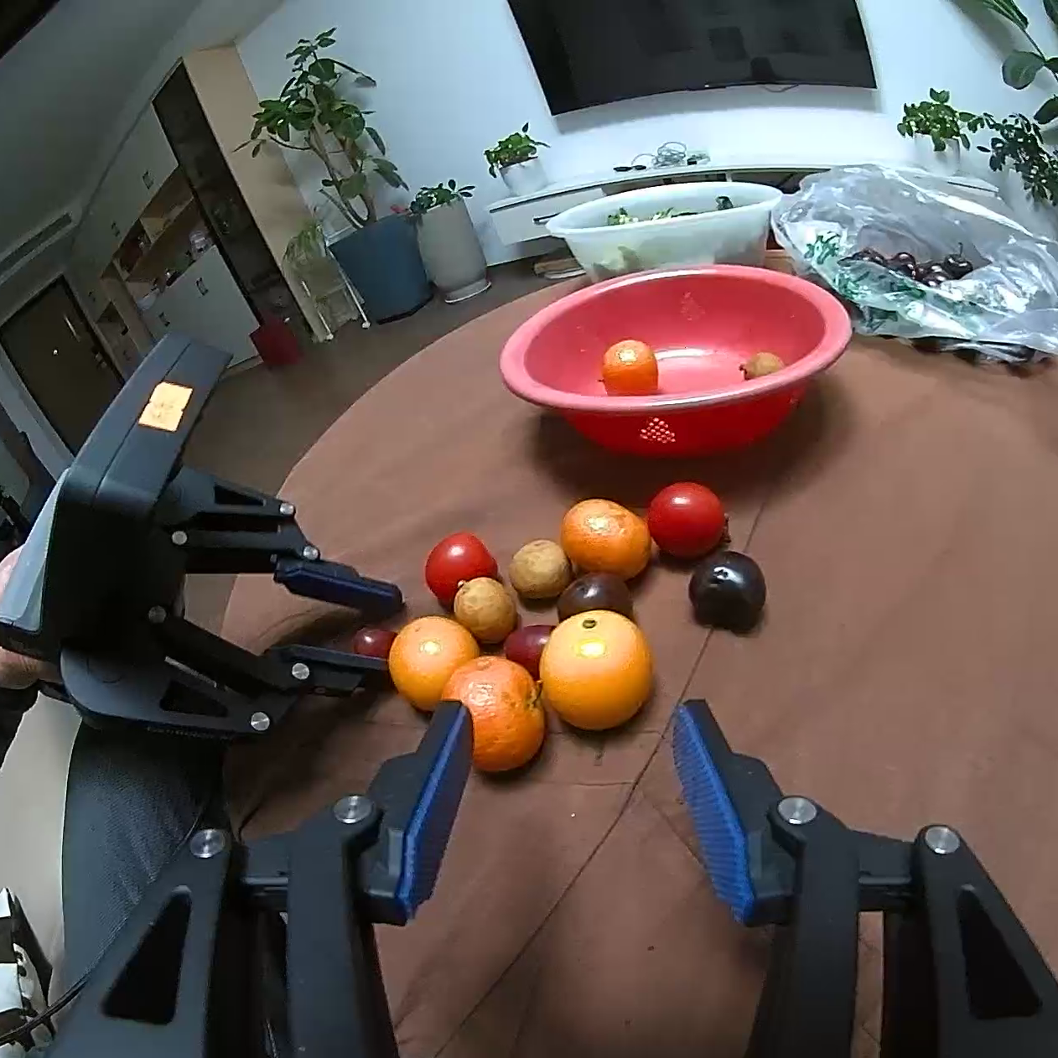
<question>Can I get the width of the orange at (598, 656), in cm?</question>
<answer>about 3.5 cm</answer>
<question>How far does the orange at (598, 656) lie from the point of view of this shot, in cm?</question>
<answer>about 15.7 cm</answer>
<question>How far away does the red bowl at (704, 319) sit from the point where this was shot, in cm?</question>
<answer>about 31.2 cm</answer>
